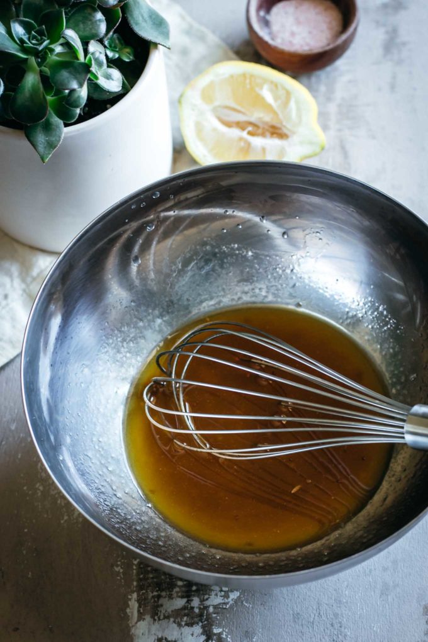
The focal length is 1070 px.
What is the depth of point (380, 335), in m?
0.53
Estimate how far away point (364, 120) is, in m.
0.60
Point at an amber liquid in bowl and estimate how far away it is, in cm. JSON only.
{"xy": [257, 483], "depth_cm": 49.2}
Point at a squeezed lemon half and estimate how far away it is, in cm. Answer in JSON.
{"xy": [248, 116], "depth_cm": 57.7}
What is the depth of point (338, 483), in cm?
48.9
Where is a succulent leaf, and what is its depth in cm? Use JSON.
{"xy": [29, 97], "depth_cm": 45.3}
